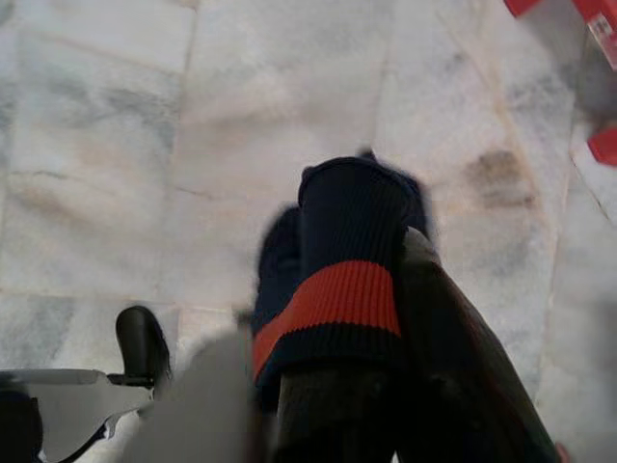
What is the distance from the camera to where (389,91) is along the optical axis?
2.088 feet

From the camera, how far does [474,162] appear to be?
642 millimetres

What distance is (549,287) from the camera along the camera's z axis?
642 mm

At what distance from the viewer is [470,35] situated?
25.18 inches

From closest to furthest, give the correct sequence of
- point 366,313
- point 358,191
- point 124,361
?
1. point 366,313
2. point 358,191
3. point 124,361

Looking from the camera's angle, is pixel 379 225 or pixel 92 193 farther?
pixel 92 193

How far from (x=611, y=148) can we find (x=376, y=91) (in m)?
0.384

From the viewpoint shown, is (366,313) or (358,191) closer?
(366,313)

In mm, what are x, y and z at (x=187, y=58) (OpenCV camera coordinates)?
(-193, -269, 632)

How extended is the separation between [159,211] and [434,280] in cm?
62.6

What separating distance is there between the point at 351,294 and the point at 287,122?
0.599m

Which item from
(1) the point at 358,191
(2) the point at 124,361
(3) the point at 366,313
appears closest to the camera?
(3) the point at 366,313

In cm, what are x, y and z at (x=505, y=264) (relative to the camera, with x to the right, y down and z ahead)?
(33.2, 6.9, 64.6)

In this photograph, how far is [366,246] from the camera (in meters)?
0.071

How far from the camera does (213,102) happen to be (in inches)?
24.91

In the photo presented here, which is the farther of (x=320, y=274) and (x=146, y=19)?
(x=146, y=19)

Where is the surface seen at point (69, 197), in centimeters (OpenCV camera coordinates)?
(-38.5, -4.3, 63.3)

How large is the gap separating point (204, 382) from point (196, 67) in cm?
61.5

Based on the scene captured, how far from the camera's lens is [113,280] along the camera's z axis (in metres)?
0.632

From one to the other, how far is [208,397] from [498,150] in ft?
2.153

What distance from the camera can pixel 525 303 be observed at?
64.6 cm

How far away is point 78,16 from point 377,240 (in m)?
0.758

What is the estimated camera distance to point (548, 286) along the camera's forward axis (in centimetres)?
64.2
